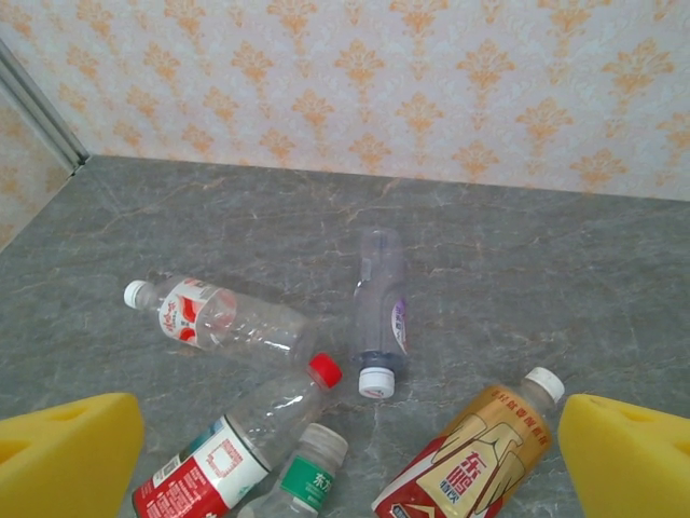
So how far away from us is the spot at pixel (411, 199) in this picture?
around 0.56 m
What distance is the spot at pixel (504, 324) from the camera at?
around 0.43 m
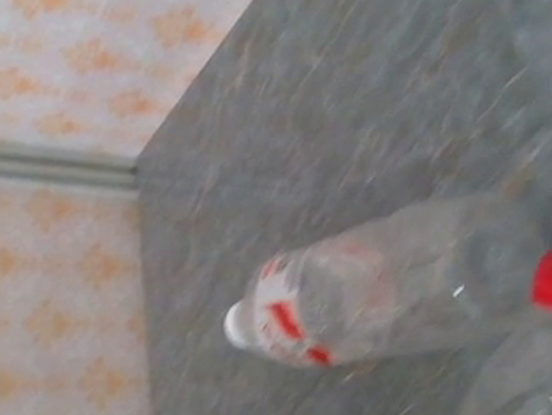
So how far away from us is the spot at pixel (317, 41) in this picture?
around 0.48 m
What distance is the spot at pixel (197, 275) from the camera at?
around 0.63 m
